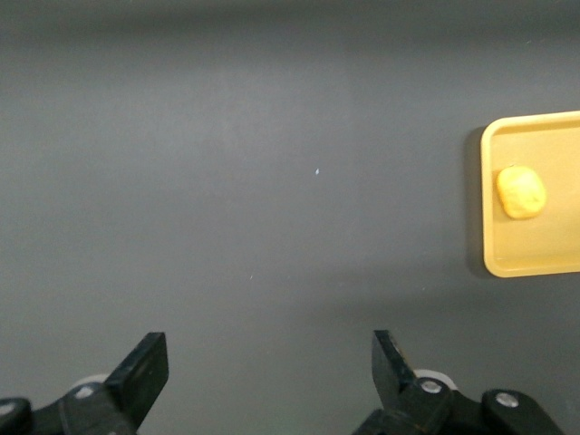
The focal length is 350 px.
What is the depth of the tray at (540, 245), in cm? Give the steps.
Physical size ≈ 26.1 cm
Edge pixels: (530, 116), (530, 275)
Size in the image = 275 − 116 = 159 px
Depth = focal length × physical size ÷ size in the image = 350 × 26.1 ÷ 159 = 57.5 cm
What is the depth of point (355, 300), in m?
0.629
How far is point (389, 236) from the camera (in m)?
0.613
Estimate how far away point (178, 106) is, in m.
0.597
